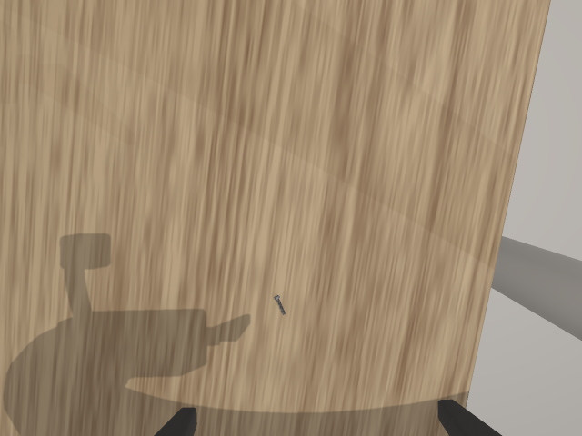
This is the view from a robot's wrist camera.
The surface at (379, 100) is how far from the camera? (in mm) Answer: 334
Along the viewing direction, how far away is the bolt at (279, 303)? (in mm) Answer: 354
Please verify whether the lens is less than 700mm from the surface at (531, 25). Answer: Yes
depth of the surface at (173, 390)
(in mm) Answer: 369
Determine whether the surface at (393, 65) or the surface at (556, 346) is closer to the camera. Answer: surface at (393, 65)
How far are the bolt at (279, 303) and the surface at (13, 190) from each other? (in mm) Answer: 266
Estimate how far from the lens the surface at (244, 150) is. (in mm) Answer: 340
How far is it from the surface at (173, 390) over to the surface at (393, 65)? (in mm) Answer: 367
